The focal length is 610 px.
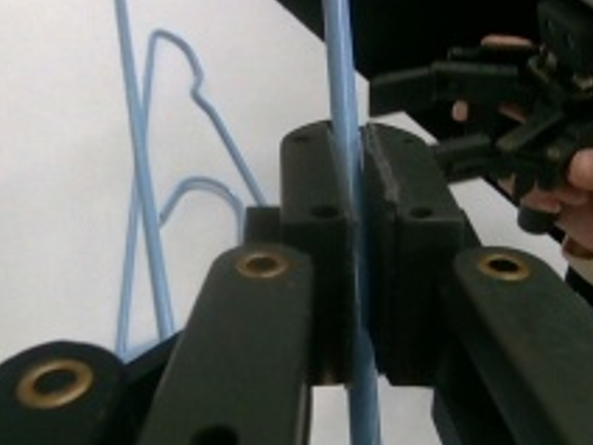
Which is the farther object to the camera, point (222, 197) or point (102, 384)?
point (222, 197)

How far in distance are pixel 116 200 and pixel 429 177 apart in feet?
0.986

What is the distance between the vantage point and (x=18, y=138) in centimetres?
36.2

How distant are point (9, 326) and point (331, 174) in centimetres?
24.3

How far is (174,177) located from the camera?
40.1cm

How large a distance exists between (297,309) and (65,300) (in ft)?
0.885

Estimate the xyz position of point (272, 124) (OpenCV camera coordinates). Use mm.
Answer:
(-18, -78, 485)

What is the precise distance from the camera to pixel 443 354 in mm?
86

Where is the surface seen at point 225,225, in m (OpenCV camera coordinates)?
(-0.046, 0.002, 0.396)

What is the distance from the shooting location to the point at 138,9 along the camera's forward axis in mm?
500

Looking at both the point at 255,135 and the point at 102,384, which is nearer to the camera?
the point at 102,384

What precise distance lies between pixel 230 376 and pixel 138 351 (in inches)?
10.38

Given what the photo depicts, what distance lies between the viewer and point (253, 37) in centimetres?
55.2

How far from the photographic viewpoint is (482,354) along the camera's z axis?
0.227 ft

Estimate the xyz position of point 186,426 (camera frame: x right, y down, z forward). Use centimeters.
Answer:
(-1.0, 1.8, 5.5)

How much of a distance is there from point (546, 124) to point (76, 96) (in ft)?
0.961

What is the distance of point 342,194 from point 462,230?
20 millimetres

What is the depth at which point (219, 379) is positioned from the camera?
0.060m

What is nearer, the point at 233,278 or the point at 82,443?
the point at 82,443

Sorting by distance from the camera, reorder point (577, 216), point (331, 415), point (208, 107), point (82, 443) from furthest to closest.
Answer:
point (208, 107) > point (577, 216) > point (331, 415) > point (82, 443)

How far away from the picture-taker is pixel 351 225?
0.089m

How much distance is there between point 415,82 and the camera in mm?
370

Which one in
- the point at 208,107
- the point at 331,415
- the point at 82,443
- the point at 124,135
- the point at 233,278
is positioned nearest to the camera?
the point at 82,443
